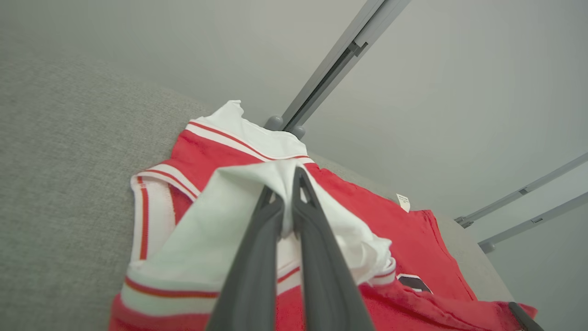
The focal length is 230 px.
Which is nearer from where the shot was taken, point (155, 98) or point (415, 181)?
point (155, 98)

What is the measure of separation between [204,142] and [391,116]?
57.8cm

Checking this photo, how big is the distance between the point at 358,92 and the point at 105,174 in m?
0.560

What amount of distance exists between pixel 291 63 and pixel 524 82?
647 mm

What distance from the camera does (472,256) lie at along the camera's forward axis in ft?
1.425

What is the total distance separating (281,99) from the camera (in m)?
0.577

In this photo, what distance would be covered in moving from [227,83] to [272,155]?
0.338 meters

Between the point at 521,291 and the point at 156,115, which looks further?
the point at 521,291

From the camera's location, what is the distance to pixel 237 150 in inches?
8.98

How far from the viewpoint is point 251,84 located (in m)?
0.541

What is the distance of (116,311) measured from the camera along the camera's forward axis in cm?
10.9

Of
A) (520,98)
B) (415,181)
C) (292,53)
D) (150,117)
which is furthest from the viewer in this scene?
(415,181)

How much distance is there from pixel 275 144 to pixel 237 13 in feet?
1.016

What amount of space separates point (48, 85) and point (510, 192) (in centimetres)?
143.3

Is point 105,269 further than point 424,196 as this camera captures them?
No

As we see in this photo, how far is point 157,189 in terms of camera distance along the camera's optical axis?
0.165 meters

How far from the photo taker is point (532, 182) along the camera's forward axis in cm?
92.1

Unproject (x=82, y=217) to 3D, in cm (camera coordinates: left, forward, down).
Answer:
(12.6, 12.8, 3.5)

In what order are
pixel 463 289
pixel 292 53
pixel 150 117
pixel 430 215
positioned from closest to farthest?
pixel 150 117 → pixel 463 289 → pixel 430 215 → pixel 292 53

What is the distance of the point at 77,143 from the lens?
155 millimetres

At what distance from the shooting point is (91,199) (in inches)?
5.36

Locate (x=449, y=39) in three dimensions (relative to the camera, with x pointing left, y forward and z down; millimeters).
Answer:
(-357, 503, -275)

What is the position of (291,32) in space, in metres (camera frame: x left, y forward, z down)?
(0.006, 0.469, -0.265)
